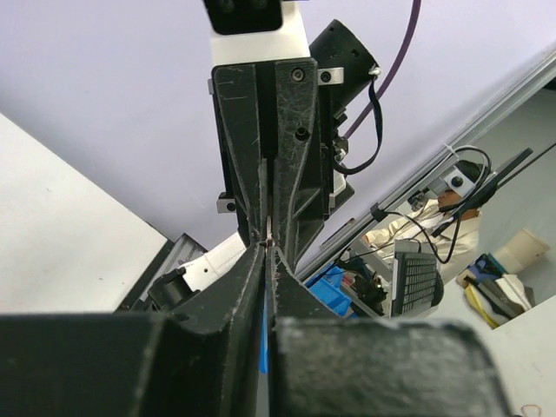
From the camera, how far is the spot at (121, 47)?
71.4 centimetres

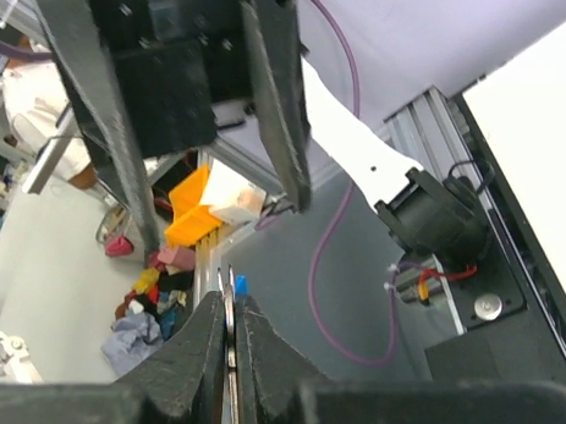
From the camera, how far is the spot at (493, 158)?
64.9 centimetres

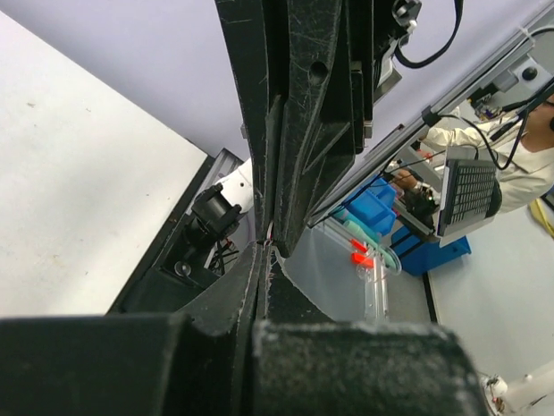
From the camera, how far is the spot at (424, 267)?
282.9 centimetres

